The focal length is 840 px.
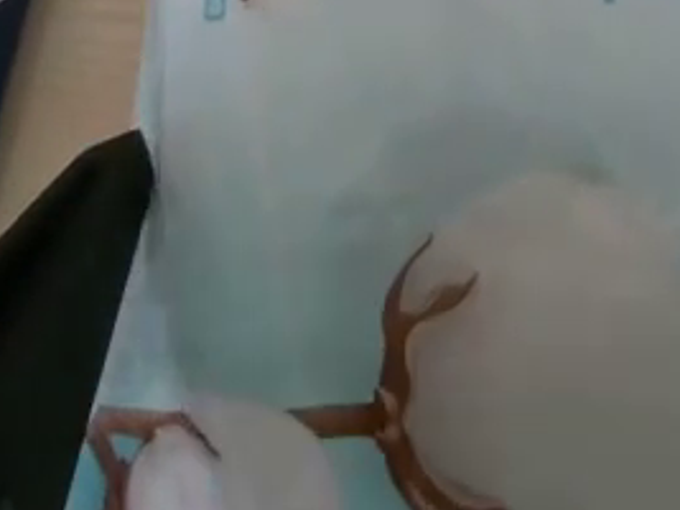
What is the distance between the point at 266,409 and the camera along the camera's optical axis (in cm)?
9.8

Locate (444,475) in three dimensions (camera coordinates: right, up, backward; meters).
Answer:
(0.012, -0.024, -0.092)

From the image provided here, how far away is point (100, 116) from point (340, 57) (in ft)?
0.278

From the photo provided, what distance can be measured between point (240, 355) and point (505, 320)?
32mm

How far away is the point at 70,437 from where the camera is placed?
9.4 cm

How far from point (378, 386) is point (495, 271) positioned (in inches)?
0.73

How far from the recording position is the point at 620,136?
89mm

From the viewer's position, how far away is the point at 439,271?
92 mm

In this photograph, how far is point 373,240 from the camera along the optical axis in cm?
9.4

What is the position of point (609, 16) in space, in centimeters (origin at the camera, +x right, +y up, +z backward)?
(3.1, 2.7, -9.0)

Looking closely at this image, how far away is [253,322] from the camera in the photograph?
0.325 ft

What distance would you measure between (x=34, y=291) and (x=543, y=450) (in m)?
0.057

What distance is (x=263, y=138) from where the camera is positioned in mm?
98

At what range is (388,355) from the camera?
94 millimetres

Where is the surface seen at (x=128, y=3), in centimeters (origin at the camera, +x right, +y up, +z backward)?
(-4.2, 5.0, -16.5)

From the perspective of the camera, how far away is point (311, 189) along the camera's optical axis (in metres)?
0.096

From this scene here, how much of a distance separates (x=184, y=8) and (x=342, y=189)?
31 mm
